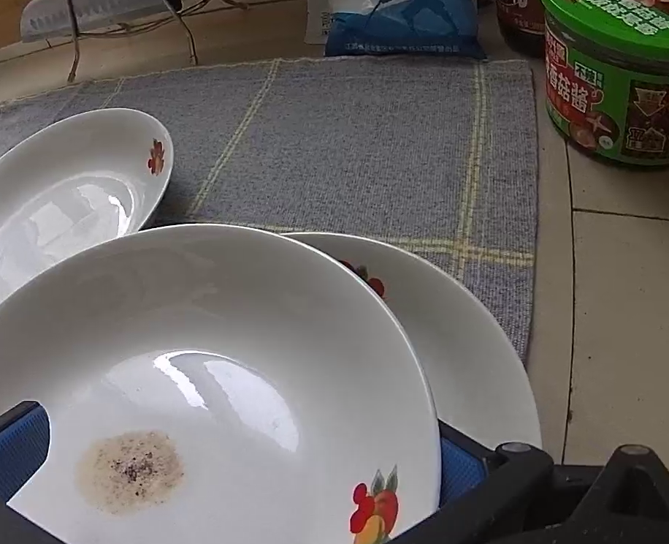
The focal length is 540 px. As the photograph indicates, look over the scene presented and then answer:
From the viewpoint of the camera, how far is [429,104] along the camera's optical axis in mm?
305

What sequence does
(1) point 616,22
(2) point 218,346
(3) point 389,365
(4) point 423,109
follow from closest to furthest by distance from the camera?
(3) point 389,365
(2) point 218,346
(1) point 616,22
(4) point 423,109

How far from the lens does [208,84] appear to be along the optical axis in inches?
14.77

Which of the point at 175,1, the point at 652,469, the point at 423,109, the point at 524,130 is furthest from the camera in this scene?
the point at 175,1

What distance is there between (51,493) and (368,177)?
0.206m

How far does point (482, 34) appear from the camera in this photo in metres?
0.344

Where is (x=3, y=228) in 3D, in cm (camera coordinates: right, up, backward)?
(-21.7, 3.0, -31.2)

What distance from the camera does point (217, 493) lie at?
5.53 inches

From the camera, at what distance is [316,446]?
0.140 m

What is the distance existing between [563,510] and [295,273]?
95 mm

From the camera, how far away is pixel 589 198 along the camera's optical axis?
0.241 m

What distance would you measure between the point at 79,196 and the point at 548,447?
29.3cm

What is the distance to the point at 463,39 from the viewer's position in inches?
12.40

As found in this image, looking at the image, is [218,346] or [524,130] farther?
[524,130]

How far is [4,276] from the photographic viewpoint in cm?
28.4

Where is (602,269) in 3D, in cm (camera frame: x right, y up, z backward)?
(11.7, 0.2, -21.6)

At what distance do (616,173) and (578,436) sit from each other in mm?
139

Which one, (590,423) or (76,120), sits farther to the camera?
(76,120)

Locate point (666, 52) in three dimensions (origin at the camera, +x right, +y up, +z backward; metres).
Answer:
(0.147, 0.091, -0.188)

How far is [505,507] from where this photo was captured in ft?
0.241

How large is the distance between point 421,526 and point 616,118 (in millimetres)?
229

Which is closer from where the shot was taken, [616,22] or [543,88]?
[616,22]
